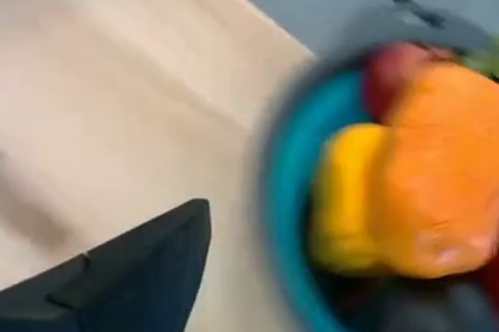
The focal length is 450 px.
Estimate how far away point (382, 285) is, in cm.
17.6
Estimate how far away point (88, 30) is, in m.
0.288
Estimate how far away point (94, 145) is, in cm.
25.4
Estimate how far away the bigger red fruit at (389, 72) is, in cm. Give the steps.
Real size ≈ 4.0 cm
Endpoints: (365, 102), (413, 44)
Size in the image = √((413 − 365)² + (102 − 44)²) = 75 px
Depth = focal length × real size ÷ size in the image = 450 × 4.0 ÷ 75 = 24.0 cm
